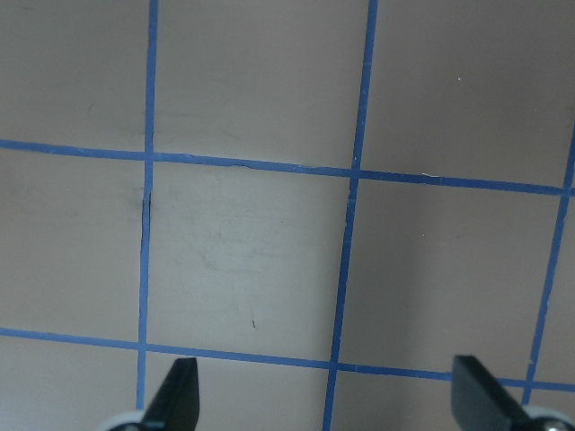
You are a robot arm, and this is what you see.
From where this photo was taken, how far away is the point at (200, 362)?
52.0 cm
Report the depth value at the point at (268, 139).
47.6 cm
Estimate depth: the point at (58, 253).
50.6 cm
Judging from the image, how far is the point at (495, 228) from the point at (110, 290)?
46.7 cm
